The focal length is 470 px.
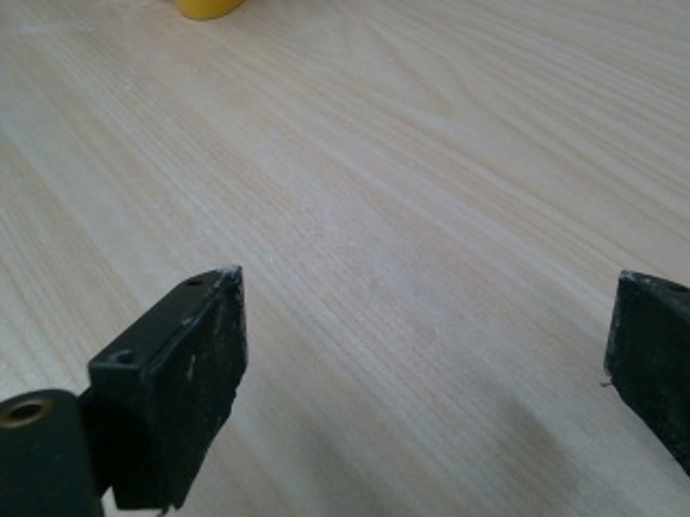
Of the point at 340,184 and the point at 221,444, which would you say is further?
the point at 340,184

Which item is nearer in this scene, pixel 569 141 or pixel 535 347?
pixel 535 347

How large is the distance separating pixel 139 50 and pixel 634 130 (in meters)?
0.213

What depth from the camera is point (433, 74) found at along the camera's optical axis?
0.659ft

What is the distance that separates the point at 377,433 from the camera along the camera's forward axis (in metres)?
0.119

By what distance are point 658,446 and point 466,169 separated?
0.104 meters

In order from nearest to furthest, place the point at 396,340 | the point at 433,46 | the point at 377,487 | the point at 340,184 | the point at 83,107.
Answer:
the point at 377,487, the point at 396,340, the point at 340,184, the point at 83,107, the point at 433,46

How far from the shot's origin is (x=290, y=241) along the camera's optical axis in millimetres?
154

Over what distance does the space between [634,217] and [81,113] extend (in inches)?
8.27

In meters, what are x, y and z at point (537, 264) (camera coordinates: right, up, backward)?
(0.062, -0.002, -0.146)

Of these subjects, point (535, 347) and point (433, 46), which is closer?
point (535, 347)

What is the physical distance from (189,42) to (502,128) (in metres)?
0.144

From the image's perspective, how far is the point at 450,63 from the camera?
205mm

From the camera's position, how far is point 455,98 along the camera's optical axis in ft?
0.631

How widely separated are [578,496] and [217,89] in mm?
188

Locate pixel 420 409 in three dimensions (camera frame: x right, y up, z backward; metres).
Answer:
(0.020, -0.040, -0.122)

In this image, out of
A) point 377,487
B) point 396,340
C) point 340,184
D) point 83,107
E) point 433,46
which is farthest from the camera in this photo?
point 433,46

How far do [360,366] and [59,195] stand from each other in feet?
0.390

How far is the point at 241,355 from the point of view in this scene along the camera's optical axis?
9.2cm

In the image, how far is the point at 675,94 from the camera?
0.631 ft

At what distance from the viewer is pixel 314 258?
15.0 cm

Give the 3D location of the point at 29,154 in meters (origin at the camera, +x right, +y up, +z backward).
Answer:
(-0.113, 0.037, -0.177)

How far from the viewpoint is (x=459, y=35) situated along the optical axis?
217mm
